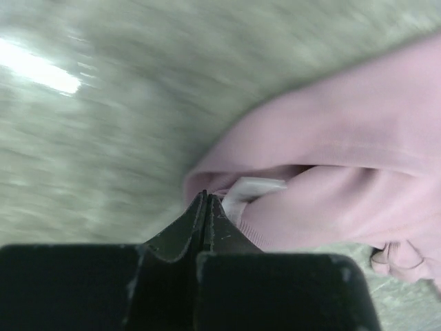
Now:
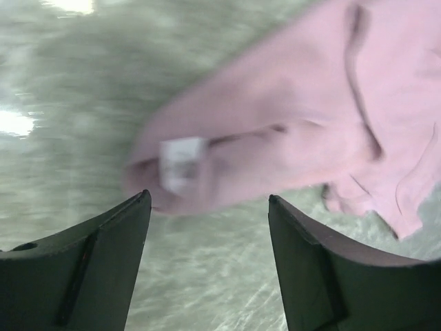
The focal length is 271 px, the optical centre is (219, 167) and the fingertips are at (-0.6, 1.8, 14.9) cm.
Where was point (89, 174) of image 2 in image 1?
[132, 155]
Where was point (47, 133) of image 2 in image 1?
[95, 95]
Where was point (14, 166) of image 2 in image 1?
[45, 126]
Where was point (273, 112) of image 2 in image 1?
[370, 151]
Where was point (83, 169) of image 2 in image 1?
[126, 148]
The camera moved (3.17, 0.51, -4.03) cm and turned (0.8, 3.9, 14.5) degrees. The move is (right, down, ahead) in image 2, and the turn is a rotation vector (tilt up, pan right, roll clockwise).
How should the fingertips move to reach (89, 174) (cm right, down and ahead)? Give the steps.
In image 1: (132, 155)
Lens distortion: small
Without the rotation = (132, 155) rotated by (-0.8, -3.9, -14.5) degrees = (112, 184)
Parallax in x = 112 - 89 = 23 px
Pixels from centre = 112 - 219 = -107 px
Depth = (focal length * move right - pixels from centre * move ahead) / parallax = (271 * 3.17 - (-107) * (-4.03)) / 23 = (859.07 - 431.21) / 23 = 427.86 / 23 = 18.6 cm
Right of the camera = (x - centre x) * depth / focal length = (89 - 219) * 18.6 / 271 = -8.9 cm
Down from the camera = (y - centre y) * depth / focal length = (174 - 167) * 18.6 / 271 = 0.5 cm
Offset = (right, down, depth) - fingertips = (-8.9, 0.5, 18.6) - (-0.6, 1.8, 14.9) = (-8.3, -1.3, 3.7) cm
Between the fingers? no
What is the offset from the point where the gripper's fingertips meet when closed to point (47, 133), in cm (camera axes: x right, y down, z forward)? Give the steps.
In image 1: (95, 95)
Lens distortion: small, but the parallax is too slight for a reliable depth
Depth: about 16.7 cm
Right of the camera: about -10.8 cm
Down from the camera: about -2.1 cm
Offset = (right, down, depth) - fingertips = (-10.8, -2.1, 16.7) - (-0.6, 1.8, 14.9) = (-10.2, -3.9, 1.8) cm
Between the fingers? no
